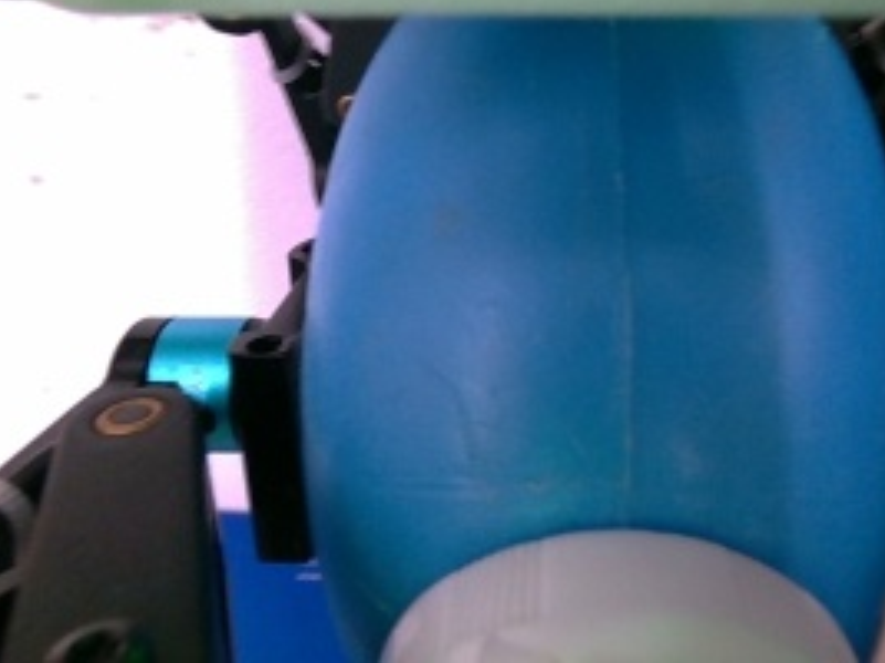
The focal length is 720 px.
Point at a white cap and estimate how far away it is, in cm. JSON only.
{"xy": [618, 614], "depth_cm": 5.2}
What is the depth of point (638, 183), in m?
0.064
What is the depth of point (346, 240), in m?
0.072
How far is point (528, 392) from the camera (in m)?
0.062
